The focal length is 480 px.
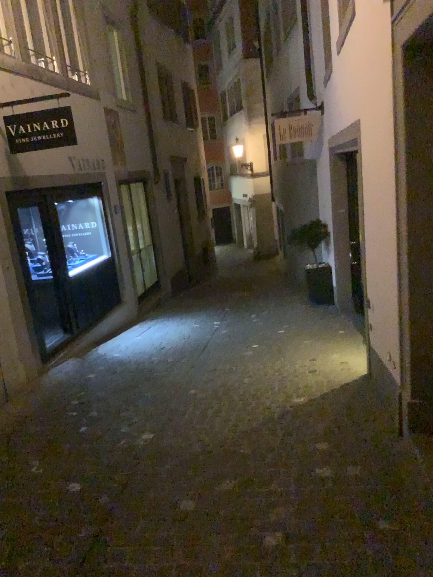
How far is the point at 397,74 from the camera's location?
2561 mm

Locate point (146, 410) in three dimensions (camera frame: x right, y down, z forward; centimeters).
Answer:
(-60, 111, 417)

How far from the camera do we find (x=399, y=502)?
98.3 inches

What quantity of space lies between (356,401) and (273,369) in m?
1.11

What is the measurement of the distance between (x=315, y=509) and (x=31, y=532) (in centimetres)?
150

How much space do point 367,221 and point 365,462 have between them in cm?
171

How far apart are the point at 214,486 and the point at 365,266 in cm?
211

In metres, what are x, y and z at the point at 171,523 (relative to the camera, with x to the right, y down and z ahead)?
(-0.23, 1.27, 2.54)

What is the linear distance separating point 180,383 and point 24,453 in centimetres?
169

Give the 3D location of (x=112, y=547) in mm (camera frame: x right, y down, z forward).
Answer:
(-514, 1329, 2406)

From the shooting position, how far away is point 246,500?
2.65 meters

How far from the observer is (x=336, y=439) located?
322cm

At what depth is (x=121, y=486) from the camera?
9.66 ft

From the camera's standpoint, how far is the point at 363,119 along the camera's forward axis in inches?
136

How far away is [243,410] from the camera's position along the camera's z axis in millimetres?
3932

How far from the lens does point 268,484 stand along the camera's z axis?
2.78m

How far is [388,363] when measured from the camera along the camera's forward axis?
334 cm

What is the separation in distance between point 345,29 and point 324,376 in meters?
3.10
